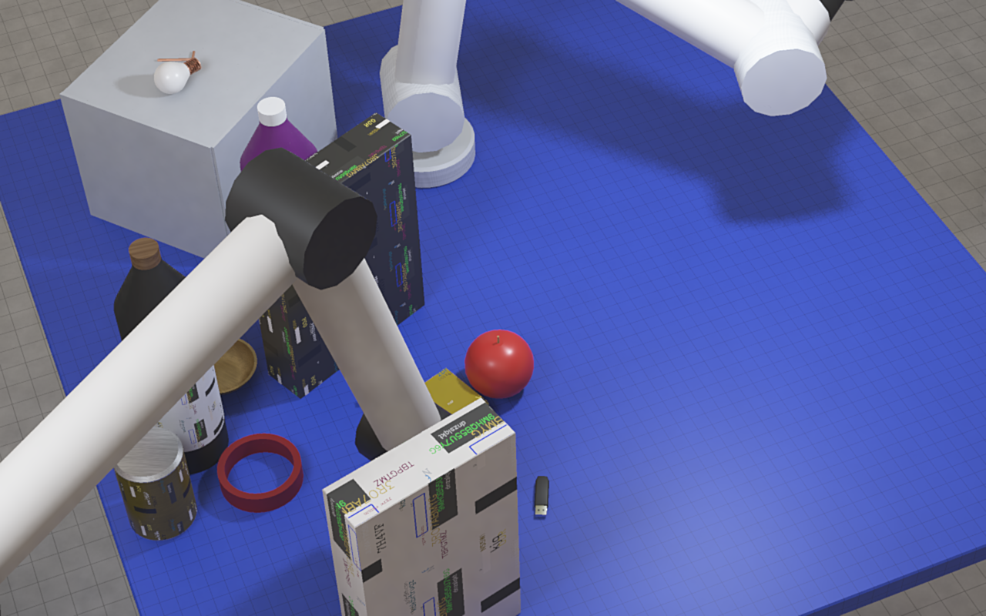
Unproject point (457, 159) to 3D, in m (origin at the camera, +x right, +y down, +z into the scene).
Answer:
(-0.045, -0.189, 2.332)

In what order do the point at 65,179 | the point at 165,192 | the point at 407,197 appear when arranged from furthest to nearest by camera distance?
the point at 65,179
the point at 165,192
the point at 407,197

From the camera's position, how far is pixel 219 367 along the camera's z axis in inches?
84.25

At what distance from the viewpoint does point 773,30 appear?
2.056 meters

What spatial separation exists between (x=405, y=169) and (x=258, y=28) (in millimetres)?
353

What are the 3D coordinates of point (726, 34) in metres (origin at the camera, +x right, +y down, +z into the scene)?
(0.262, -0.307, 2.064)

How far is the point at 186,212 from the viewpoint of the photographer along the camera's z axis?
7.287 ft

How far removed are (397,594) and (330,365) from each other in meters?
0.449

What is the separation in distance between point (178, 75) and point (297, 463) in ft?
1.609

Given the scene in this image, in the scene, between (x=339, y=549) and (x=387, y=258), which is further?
(x=387, y=258)

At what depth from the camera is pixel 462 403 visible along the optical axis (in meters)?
2.060

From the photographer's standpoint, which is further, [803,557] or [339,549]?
[803,557]

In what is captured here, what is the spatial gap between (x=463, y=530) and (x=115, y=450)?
414 millimetres

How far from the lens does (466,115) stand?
244.0 cm

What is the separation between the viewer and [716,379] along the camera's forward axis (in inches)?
83.11

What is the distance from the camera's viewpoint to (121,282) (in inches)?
88.38

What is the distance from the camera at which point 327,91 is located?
2.317 meters
